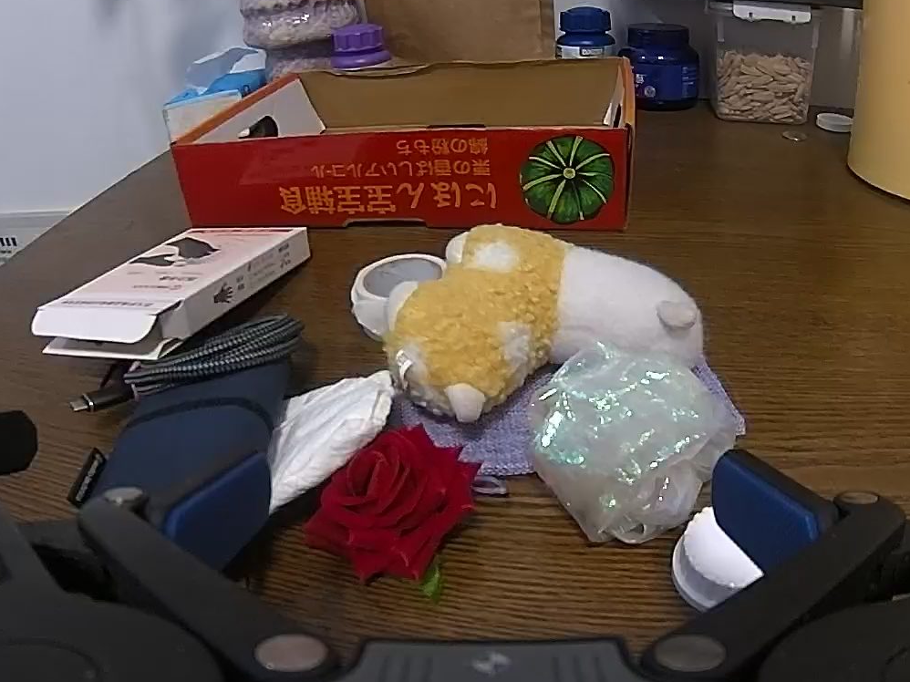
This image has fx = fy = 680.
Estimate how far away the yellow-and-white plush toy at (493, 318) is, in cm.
28.6
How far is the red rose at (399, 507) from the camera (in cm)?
22.3
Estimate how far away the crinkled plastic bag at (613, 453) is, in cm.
22.1
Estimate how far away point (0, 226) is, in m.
1.072
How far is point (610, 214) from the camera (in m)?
0.425
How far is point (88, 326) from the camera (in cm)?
29.2
